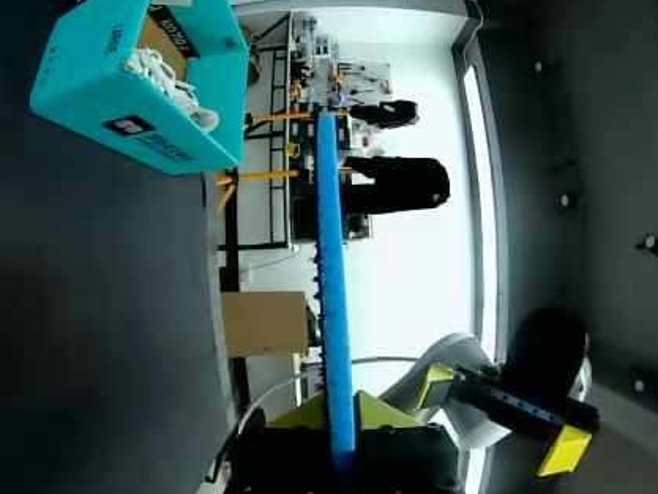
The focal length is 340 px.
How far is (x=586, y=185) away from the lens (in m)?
2.321

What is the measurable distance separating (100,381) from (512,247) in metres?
3.239

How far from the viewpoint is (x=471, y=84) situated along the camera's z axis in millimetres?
2882

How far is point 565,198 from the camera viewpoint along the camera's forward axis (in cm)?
254.6

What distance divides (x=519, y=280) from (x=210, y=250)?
292.8 centimetres

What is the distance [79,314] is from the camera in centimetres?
33.6

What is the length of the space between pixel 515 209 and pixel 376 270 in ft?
4.923

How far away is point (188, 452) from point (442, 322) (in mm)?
2989

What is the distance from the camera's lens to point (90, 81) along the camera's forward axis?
230 mm

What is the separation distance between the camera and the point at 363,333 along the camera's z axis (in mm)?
3123

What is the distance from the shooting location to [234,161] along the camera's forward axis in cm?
58.3

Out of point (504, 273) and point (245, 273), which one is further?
point (245, 273)

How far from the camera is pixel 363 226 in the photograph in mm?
2811

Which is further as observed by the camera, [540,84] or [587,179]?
[540,84]

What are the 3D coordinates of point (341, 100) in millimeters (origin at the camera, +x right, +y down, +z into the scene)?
(115, -1525, 3227)

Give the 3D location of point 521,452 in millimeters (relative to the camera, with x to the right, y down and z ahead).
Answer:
(2100, 2245, 2703)

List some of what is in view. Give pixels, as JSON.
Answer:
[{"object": "insole", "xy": [333, 272]}]

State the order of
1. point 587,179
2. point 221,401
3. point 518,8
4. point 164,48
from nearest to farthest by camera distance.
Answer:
1. point 164,48
2. point 221,401
3. point 587,179
4. point 518,8
